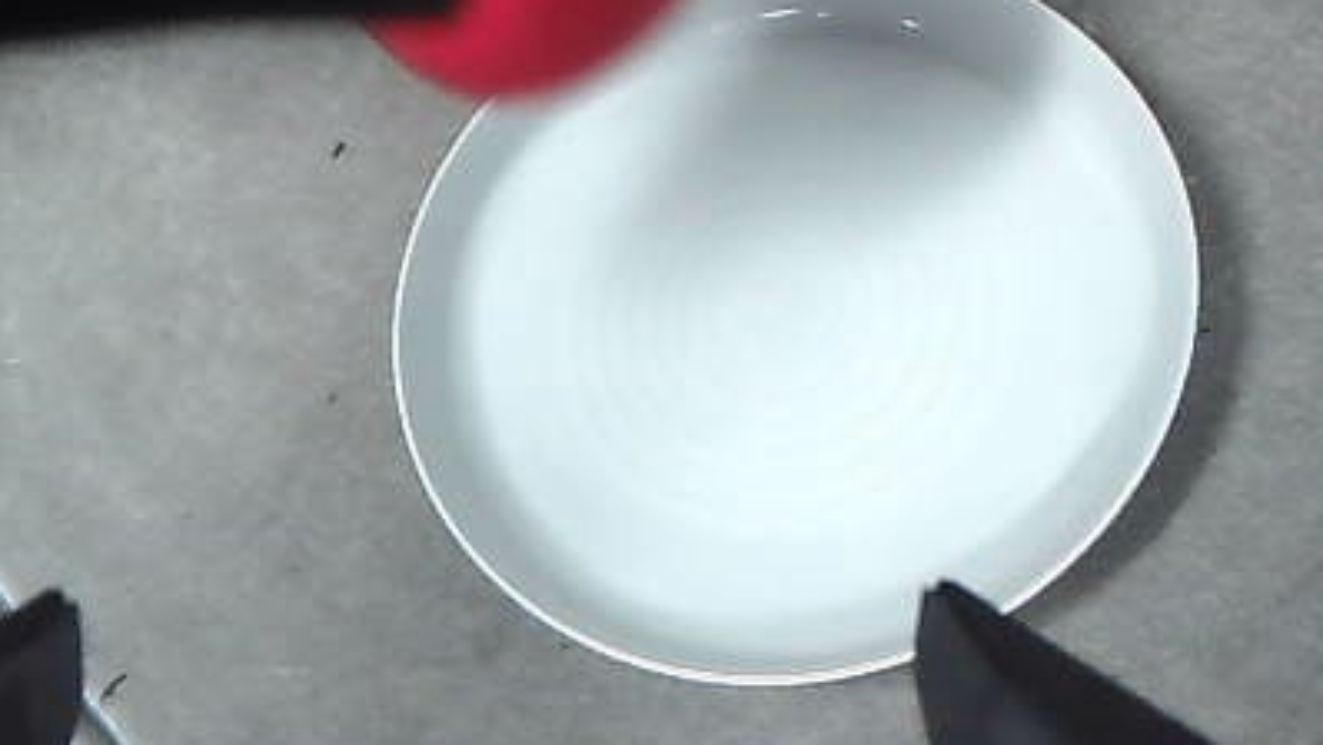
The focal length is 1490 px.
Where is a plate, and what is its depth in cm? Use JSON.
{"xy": [792, 327], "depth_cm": 35.7}
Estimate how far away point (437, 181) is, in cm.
39.3
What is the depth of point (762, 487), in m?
0.34
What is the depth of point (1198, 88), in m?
0.35
